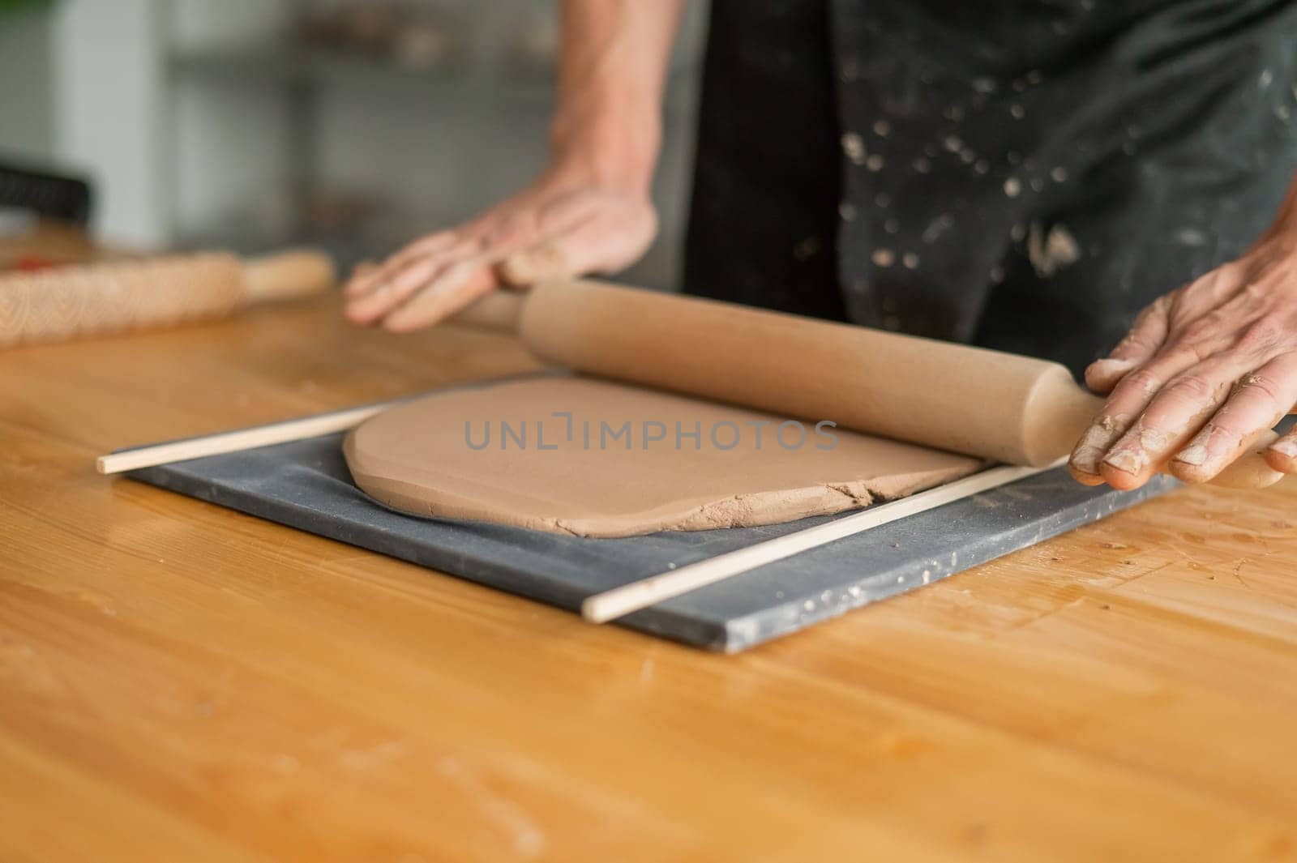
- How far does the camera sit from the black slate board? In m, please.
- Around 0.817 m.
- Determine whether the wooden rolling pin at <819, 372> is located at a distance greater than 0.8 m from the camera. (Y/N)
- Y.
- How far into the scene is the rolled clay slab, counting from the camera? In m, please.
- Around 0.919 m.
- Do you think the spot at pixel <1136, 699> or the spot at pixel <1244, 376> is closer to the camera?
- The spot at pixel <1136, 699>.
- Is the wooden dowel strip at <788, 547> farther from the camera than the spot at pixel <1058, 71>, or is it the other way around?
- The spot at pixel <1058, 71>.
